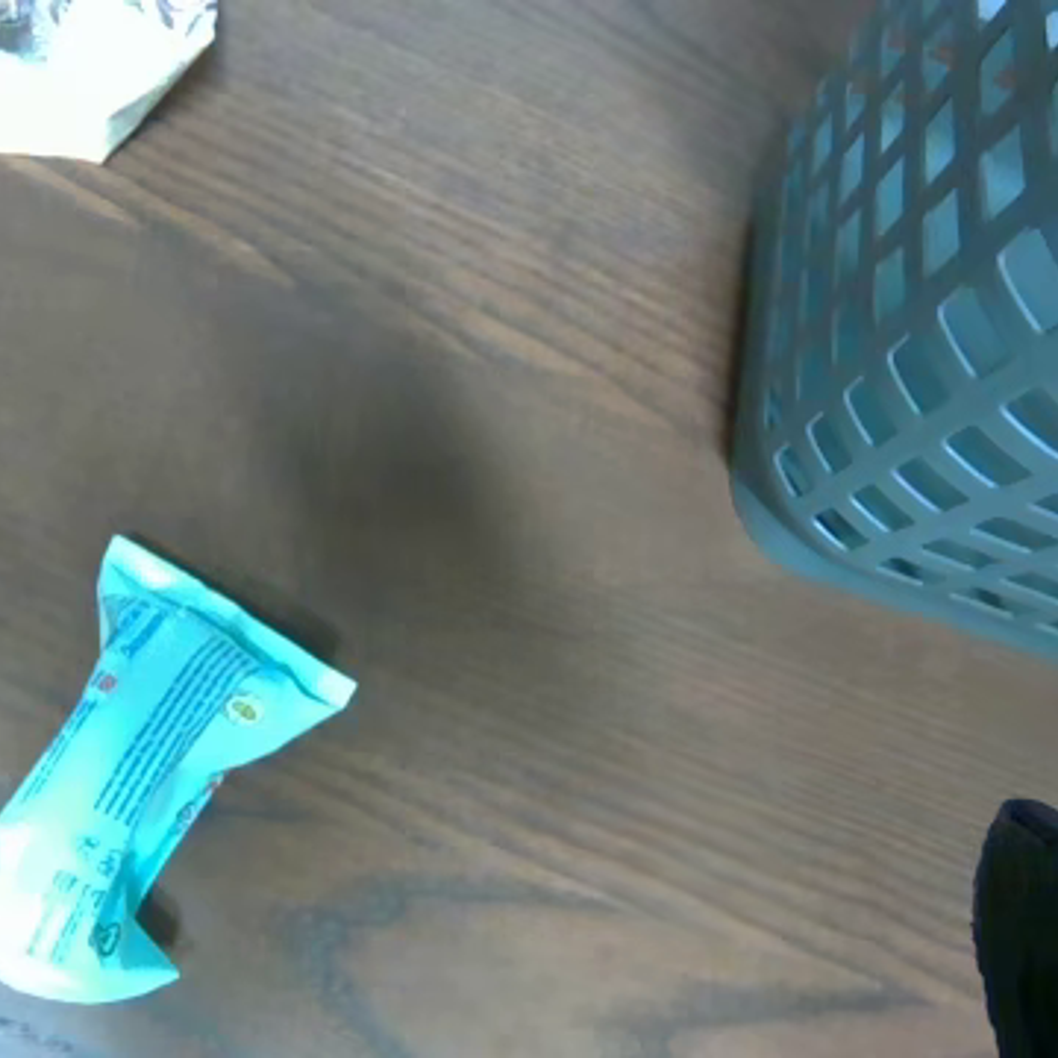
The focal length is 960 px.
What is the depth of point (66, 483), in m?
0.311
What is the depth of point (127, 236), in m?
0.350
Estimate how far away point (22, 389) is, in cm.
31.9
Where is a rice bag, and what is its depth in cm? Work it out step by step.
Location: (207, 689)
Edges: (5, 979), (238, 608)
Span in pixels = √((238 - 5)² + (979 - 608)²) = 438 px
Actual span ≈ 11.2 cm
Depth = focal length · actual span / span in pixels = 960 · 11.2 / 438 = 24.5 cm
